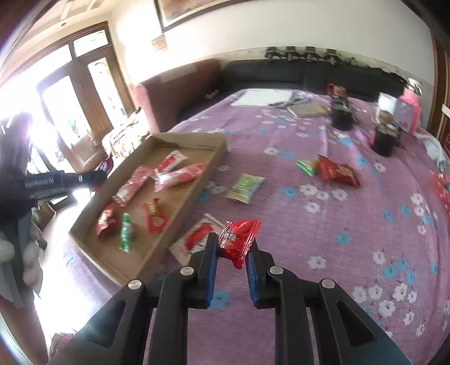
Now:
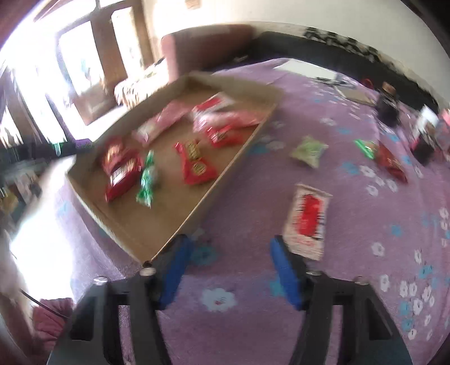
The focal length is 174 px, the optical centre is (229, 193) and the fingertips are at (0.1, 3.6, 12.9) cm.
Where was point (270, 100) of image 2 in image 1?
[215, 148]
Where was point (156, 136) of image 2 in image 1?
[131, 197]
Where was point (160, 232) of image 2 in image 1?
[136, 269]
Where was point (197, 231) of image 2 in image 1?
[159, 266]
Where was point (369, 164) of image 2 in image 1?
[311, 182]
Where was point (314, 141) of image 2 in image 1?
[249, 178]
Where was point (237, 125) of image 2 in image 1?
[186, 179]
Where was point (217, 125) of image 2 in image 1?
[171, 183]
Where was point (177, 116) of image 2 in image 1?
[144, 179]
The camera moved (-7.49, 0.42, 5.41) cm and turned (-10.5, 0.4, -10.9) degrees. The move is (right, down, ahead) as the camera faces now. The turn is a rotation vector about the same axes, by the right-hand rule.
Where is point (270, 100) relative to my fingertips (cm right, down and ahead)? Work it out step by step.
In image 1: (215, 148)
Lens distortion: too large to triangulate
Estimated depth: about 26.3 cm
Right of the camera: about 7.1 cm
Down from the camera: about -16.0 cm
From the fingertips = (right, down, depth) - fingertips = (7.1, -16.0, 26.3) - (0.1, 3.6, 12.9) = (7.0, -19.6, 13.4) cm
Between the fingers? no
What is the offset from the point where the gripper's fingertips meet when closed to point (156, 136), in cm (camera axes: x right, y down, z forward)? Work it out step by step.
In image 1: (131, 197)
Lens distortion: too large to triangulate
Estimated depth: about 22.3 cm
Right of the camera: about -10.4 cm
Down from the camera: about -8.1 cm
From the fingertips = (right, down, depth) - fingertips = (-10.4, -8.1, 22.3) - (0.1, 3.6, 12.9) = (-10.5, -11.7, 9.4) cm
Between the fingers? no
